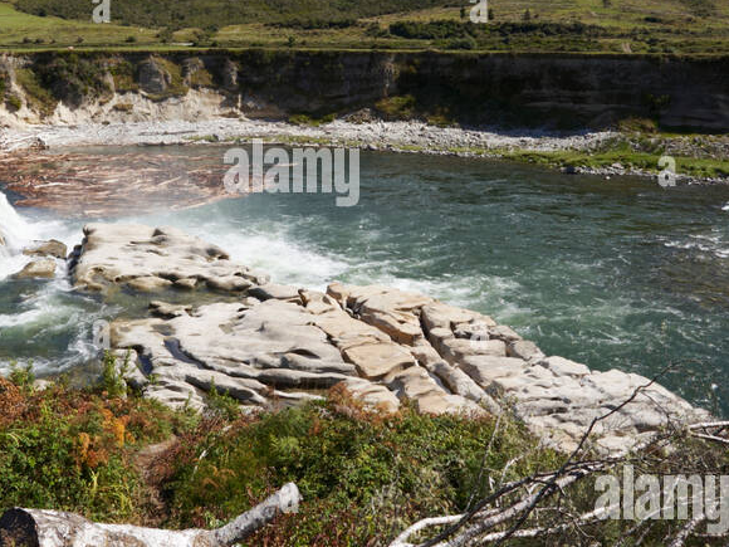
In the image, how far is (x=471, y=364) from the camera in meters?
17.9

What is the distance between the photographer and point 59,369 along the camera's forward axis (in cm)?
1609

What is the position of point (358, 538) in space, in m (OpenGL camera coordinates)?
(-0.10, -2.66, -7.27)

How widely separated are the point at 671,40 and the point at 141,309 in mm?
70773

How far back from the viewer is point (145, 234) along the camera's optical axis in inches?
1042

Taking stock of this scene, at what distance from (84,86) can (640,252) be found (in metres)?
49.2

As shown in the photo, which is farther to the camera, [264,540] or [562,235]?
[562,235]

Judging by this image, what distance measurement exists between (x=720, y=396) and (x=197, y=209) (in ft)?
82.1

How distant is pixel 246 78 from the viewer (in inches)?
2589

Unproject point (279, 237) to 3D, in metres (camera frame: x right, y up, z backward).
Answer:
(-3.94, 1.71, -31.02)

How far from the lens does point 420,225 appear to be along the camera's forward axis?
33.9 meters

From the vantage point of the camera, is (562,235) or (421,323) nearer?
(421,323)

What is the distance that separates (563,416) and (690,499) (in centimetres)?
807

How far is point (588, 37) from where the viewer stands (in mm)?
79271

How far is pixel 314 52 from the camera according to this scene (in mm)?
67053

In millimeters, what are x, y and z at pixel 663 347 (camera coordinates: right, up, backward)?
(8226, -1992, -20777)

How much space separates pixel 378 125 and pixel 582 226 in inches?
1262

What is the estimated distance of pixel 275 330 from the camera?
18.2m

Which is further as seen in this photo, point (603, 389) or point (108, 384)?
point (603, 389)

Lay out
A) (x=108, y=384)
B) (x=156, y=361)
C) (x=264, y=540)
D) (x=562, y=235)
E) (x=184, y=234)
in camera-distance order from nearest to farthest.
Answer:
(x=264, y=540)
(x=108, y=384)
(x=156, y=361)
(x=184, y=234)
(x=562, y=235)

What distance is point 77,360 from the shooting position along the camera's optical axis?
16718mm

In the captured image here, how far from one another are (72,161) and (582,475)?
45699mm

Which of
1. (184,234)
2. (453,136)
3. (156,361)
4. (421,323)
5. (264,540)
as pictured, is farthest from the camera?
(453,136)
